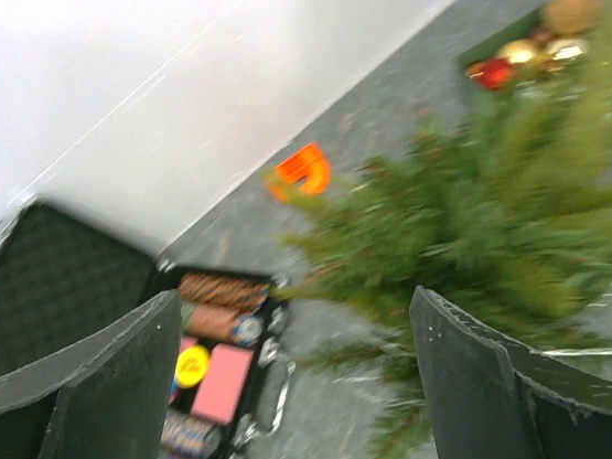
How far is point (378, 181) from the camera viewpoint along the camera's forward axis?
0.818 feet

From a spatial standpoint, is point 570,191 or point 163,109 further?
point 163,109

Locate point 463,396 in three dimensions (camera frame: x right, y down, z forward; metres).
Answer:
(0.034, 0.036, 0.103)

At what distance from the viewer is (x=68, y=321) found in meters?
0.634

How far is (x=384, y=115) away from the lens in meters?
0.748

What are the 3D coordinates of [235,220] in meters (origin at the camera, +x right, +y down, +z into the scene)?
(-0.113, -0.015, 0.766)

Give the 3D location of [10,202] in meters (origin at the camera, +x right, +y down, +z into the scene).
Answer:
(-0.387, -0.035, 0.620)

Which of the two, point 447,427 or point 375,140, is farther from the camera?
point 375,140

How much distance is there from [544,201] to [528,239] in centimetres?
2.2

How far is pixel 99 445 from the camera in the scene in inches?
3.42

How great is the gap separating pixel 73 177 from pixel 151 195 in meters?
0.118

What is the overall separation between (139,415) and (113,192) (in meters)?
0.641

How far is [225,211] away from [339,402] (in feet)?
1.203

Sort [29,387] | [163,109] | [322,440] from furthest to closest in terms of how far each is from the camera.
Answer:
1. [163,109]
2. [322,440]
3. [29,387]

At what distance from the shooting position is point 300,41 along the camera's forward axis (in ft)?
2.360

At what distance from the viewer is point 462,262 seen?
0.732ft

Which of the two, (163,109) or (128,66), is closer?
(128,66)

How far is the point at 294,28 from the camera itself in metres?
0.702

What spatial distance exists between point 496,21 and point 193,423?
73.2 cm

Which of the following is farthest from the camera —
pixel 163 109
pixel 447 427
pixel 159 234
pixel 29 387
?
pixel 159 234

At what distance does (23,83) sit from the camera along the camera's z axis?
552 millimetres

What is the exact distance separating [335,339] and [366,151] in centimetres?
29.1

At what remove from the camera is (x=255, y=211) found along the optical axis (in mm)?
759
